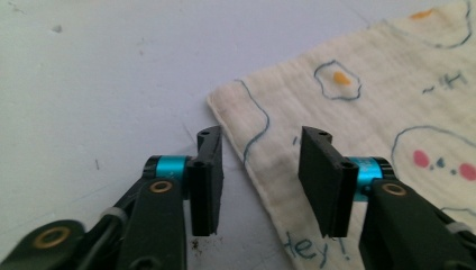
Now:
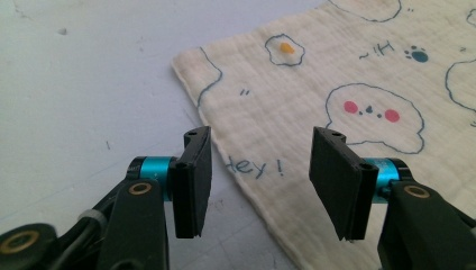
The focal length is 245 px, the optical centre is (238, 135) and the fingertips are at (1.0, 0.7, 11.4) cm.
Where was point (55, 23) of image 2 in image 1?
[50, 18]
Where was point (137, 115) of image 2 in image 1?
[132, 130]
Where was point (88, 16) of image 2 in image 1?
[86, 12]
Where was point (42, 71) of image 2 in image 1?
[31, 73]
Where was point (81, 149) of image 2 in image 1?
[67, 167]
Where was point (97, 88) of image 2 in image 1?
[89, 96]
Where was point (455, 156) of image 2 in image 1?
out of view
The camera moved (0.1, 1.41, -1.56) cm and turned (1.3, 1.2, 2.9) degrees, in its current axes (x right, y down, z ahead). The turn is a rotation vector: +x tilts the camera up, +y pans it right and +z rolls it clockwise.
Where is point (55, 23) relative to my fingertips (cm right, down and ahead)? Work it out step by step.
In image 1: (50, 18)
Lens distortion: small
Without the rotation = (50, 18) rotated by (-1.3, -1.2, -2.9) degrees = (38, 33)
Shift in x = 38 − 55 = -17 px
Pixels from centre = 38 − 238 = -200 px
Depth = (focal length × move right − pixels from centre × move ahead) / shift = (245 × 0.1 − (-200) × (-1.56)) / (-17) = (24.5 − 312) / (-17) = -287.5 / (-17) = 16.9 cm
Right of the camera ≈ -12.8 cm
Down from the camera ≈ -7.8 cm
Offset = (right, down, depth) − fingertips = (-12.8, -7.8, 16.9) − (1.0, 0.7, 11.4) = (-13.8, -8.5, 5.5) cm
Would the fingertips close on that exact spot? no
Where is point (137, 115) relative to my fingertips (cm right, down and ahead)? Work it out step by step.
In image 1: (132, 130)
Lens distortion: small
Without the rotation = (132, 130) rotated by (-1.3, -1.2, -2.9) degrees = (126, 141)
Shift in y = 141 − 115 = 26 px
Pixels from centre = 141 − 135 = 6 px
Depth = (focal length × move down − pixels from centre × move ahead) / shift = (245 × 1.41 − 6 × (-1.56)) / 26 = (345.45 − (-9.36)) / 26 = 354.81 / 26 = 13.6 cm
Right of the camera = (x − centre x) × depth / focal length = (137 − 238) × 13.6 / 245 = -5.6 cm
Down from the camera = (y − centre y) × depth / focal length = (115 − 135) × 13.6 / 245 = -1.1 cm
Offset = (right, down, depth) − fingertips = (-5.6, -1.1, 13.6) − (1.0, 0.7, 11.4) = (-6.6, -1.8, 2.2) cm
Would the fingertips close on that exact spot? no
